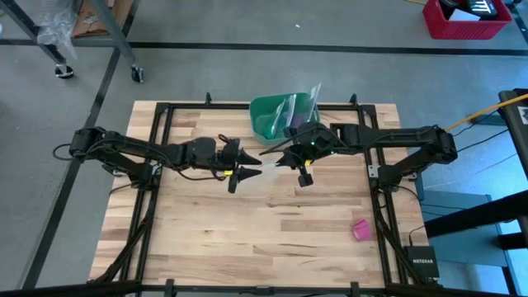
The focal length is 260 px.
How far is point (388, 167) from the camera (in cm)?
91.2
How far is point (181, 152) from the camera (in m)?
0.772
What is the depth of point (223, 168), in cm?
79.2
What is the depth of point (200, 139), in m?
0.723
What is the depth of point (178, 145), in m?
0.776
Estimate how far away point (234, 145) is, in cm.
76.4
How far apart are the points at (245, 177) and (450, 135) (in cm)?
58.0
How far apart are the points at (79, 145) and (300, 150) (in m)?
0.584
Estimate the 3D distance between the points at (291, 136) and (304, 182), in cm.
14.0
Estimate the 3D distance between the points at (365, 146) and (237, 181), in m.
0.354
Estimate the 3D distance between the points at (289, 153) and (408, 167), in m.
0.393
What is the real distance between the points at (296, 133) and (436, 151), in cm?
36.7
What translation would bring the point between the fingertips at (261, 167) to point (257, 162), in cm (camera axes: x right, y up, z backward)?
-1.3, 1.8, -0.4
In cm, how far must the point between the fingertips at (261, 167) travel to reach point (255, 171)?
3.3
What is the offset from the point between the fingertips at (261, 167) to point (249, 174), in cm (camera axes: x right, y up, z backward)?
-3.8, -1.8, 2.5
